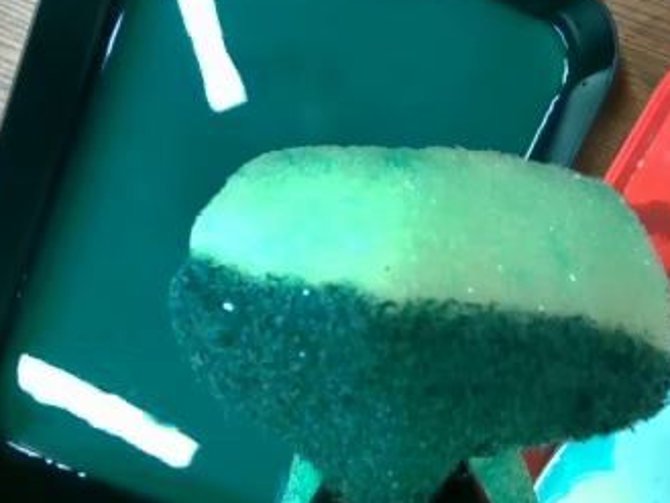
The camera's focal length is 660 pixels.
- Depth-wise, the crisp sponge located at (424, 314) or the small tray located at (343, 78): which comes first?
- the crisp sponge
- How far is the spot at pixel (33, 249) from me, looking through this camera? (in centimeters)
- around 28.5 cm
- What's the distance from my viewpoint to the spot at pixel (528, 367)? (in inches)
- around 2.4 in
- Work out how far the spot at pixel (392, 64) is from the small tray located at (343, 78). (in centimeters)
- around 2.0 cm
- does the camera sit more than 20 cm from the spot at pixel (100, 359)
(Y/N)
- Y
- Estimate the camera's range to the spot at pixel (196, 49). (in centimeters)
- around 26.4 cm
